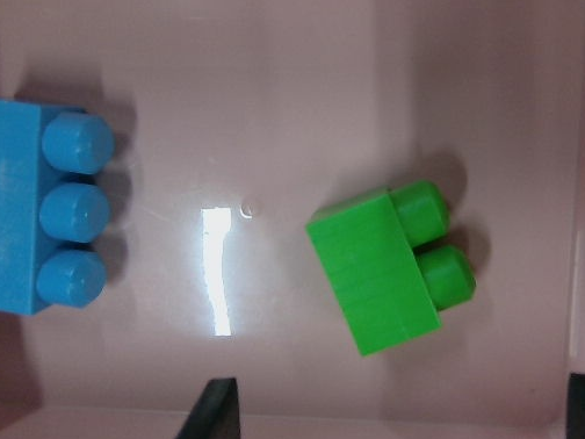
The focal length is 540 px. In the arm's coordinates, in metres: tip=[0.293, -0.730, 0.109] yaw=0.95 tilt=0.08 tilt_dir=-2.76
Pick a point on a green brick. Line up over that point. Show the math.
Green brick: pixel (385, 271)
Spot straight below the gripper: (399, 317)
Gap right in the image ≈ -0.006 m
Gap up in the image ≈ 0.020 m
Image right, in the arm's axes = (cos(yaw), sin(yaw)) = (cos(0.95), sin(0.95)) = (0.582, 0.813)
Image up, in the arm's axes = (-sin(yaw), cos(yaw)) = (-0.813, 0.582)
Move = gap right × image right + gap up × image up = -0.006 × (0.582, 0.813) + 0.020 × (-0.813, 0.582) = (-0.020, 0.007) m
Goal = tip + move = (0.293, -0.730) + (-0.020, 0.007) = (0.273, -0.723) m
Distance to move = √((-0.020)² + 0.007²) = 0.021 m
Lined up to begin with (within 0.02 m)? 0.021 ≥ 0.02, so no
